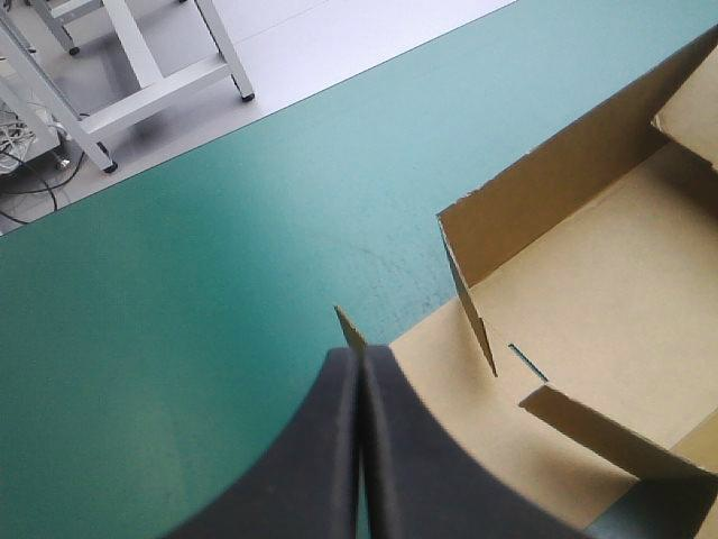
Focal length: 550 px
quick check: the spot at 343,493 or the spot at 154,21 closer to cam?
(a) the spot at 154,21
(b) the spot at 343,493
b
The spot at 160,38 — depth?
(a) 16.2ft
(b) 8.0ft
b
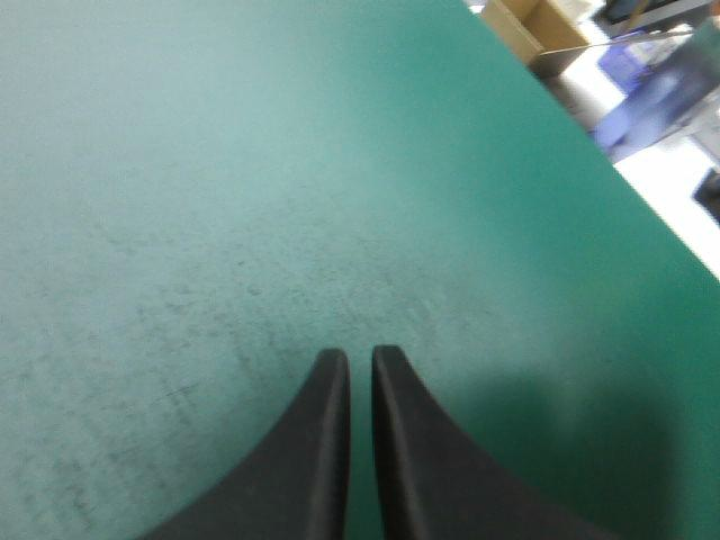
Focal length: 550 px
quick check: the spot at 519,115 or the spot at 548,507 closer to cam?
(a) the spot at 519,115
(b) the spot at 548,507
b
The spot at 443,29 — depth?
(a) 5.3ft
(b) 1.3ft
(c) 0.6ft
(d) 2.6ft
d
